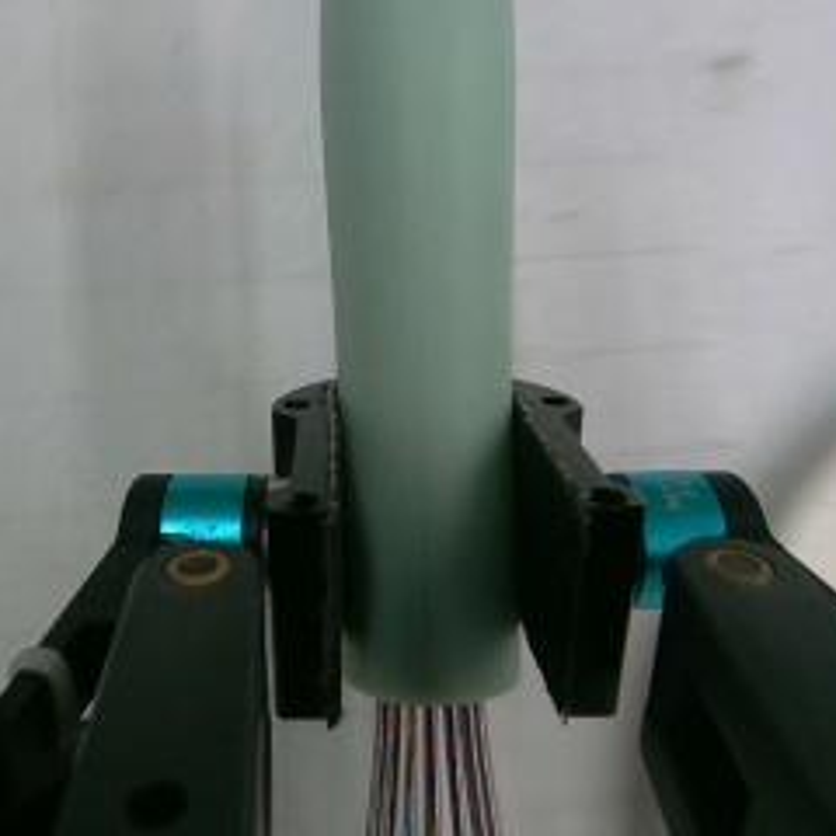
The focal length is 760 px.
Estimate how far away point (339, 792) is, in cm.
12.3
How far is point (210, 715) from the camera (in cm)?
5.2
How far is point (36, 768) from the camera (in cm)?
5.9
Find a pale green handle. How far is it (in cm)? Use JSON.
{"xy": [416, 53], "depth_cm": 8.4}
